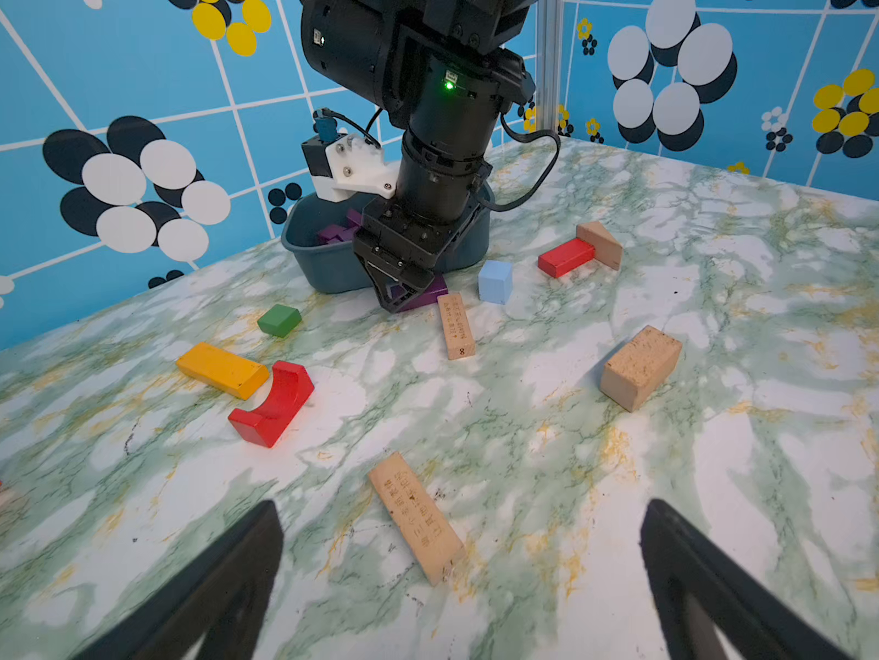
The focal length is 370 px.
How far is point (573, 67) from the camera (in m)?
0.763
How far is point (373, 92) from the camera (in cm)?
22.9
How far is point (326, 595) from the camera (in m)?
0.213
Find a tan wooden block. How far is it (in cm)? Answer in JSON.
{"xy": [437, 546], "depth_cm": 21.2}
